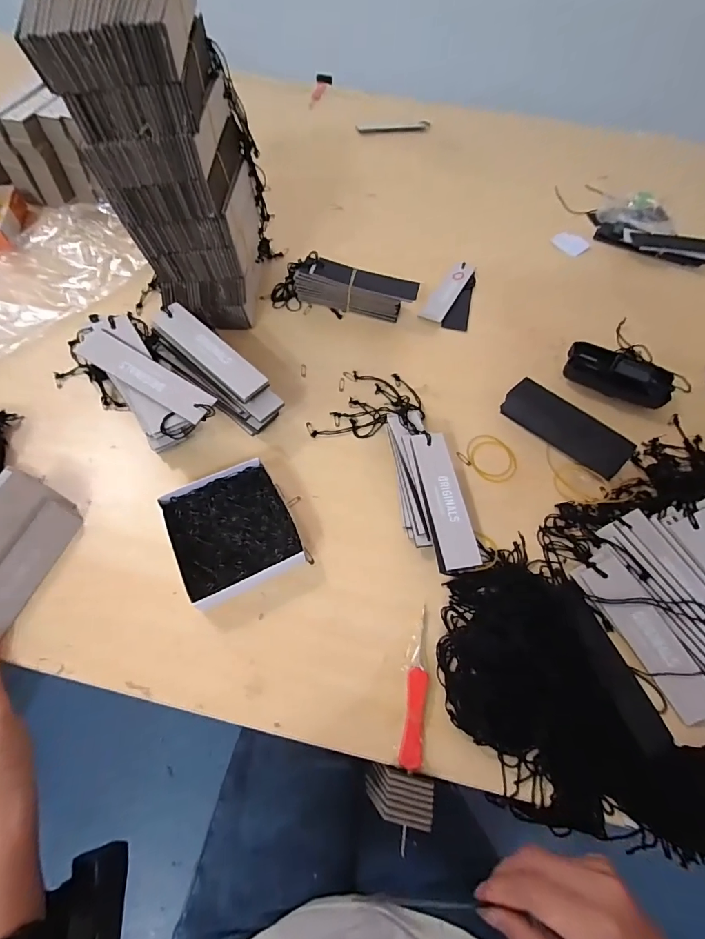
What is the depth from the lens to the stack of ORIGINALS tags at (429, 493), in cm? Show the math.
Opposite edges: (409, 412), (460, 572)
Real span parallel to the image plane ≈ 15.6 cm
Span in the image = √((460 - 409)² + (572 - 412)²) = 168 px
Focal length ≈ 420 px
Distance = focal length · real span / span in the image = 420 · 15.6 / 168 = 39.0 cm
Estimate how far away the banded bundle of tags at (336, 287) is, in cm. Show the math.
Opposite edges: (283, 278), (416, 297)
Real span parallel to the image plane ≈ 16.5 cm
Span in the image = √((416 - 283)² + (297 - 278)²) = 134 px
Distance = focal length · real span / span in the image = 420 · 16.5 / 134 = 51.7 cm
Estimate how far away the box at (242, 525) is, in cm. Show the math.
Opposite edges: (175, 558), (288, 508)
Real span parallel to the image plane ≈ 10.9 cm
Span in the image = √((288 - 175)² + (558 - 508)²) = 124 px
Distance = focal length · real span / span in the image = 420 · 10.9 / 124 = 36.9 cm
